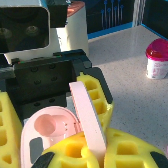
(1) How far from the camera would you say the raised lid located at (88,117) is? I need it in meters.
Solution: About 0.074 meters from the camera.
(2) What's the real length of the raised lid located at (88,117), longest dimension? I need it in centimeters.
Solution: I'd guess 4.7 centimeters.
